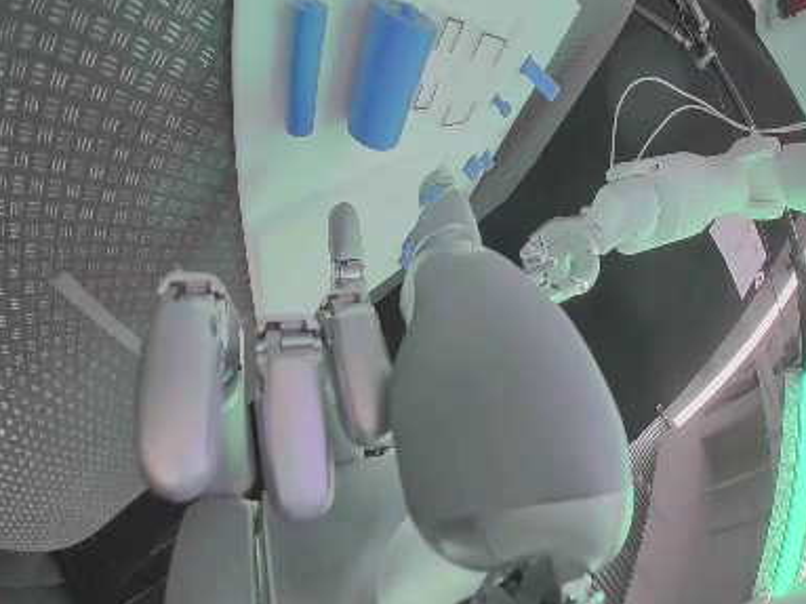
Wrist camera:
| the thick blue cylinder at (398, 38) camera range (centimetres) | 10.6 |
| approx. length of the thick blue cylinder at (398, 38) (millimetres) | 62 |
